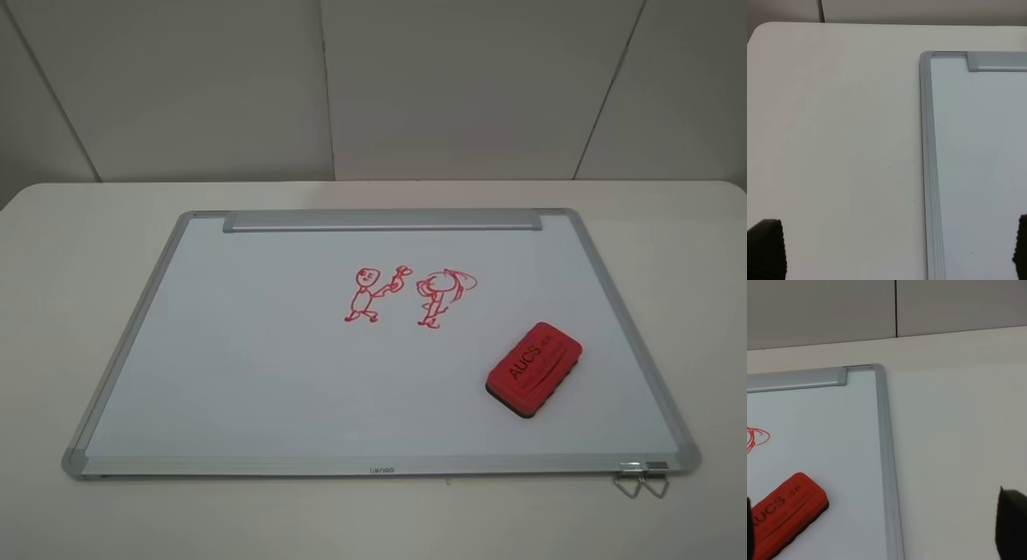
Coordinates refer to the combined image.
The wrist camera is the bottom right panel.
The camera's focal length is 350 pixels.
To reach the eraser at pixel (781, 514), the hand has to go left.
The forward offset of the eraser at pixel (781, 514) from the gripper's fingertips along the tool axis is 24 cm.
